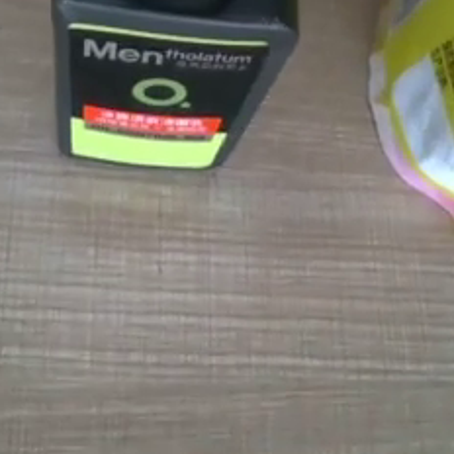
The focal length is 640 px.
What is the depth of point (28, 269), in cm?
22.9
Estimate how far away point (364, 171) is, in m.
0.262
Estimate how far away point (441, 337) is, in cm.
24.4
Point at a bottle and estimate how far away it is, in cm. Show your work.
Pixel: (175, 20)
Edges: (53, 2), (296, 2)
Size in the image = 296 - 53 = 243 px
Real size: about 5.9 cm
Distance = focal length * real size / size in the image = 640 * 5.9 / 243 = 15.5 cm
